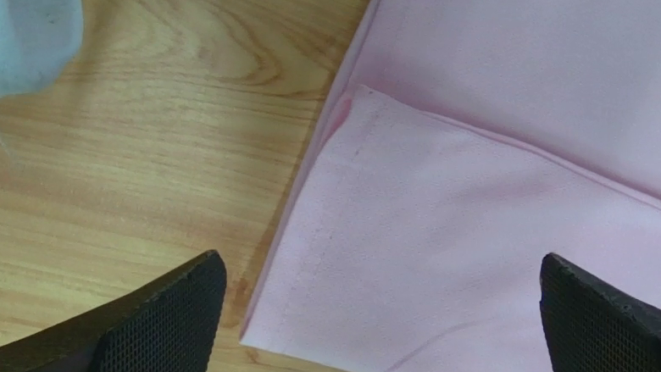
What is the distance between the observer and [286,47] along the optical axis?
7.76 inches

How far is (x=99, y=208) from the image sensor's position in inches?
8.51

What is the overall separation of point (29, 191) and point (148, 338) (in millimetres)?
136

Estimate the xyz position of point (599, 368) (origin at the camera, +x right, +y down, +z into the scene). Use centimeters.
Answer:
(5.2, 3.5, 10.1)

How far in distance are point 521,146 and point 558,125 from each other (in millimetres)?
16

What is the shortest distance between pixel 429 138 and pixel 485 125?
22 millimetres

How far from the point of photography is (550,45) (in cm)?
20.0

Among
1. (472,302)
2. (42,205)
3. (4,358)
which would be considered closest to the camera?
(4,358)

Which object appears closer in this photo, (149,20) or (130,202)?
(149,20)

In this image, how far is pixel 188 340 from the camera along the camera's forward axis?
0.125 m

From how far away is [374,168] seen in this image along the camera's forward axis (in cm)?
21.4

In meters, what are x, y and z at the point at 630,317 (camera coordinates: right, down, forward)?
(0.054, 0.023, 0.093)

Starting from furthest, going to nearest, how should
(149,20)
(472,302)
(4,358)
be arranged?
(472,302)
(149,20)
(4,358)

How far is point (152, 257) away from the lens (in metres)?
0.224

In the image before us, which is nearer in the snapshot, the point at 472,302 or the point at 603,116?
the point at 603,116

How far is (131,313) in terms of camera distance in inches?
3.97

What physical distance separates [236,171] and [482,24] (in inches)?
4.18

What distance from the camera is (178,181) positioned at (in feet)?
0.701

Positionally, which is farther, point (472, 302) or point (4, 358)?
point (472, 302)

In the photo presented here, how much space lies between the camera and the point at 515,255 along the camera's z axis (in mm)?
231

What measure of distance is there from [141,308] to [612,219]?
0.199 m

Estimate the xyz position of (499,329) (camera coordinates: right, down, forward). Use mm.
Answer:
(78, 66, 245)

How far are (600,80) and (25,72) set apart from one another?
7.53 inches
